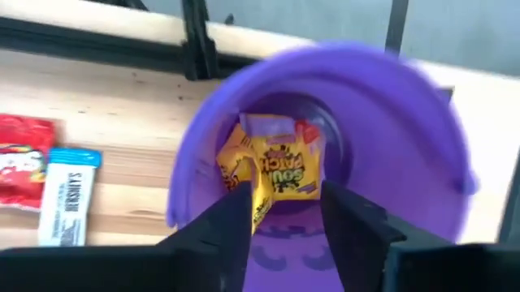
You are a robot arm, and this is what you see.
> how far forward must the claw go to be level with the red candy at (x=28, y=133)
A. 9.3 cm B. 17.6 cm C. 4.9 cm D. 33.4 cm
A
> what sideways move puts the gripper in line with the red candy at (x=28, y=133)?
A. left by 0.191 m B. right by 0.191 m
A
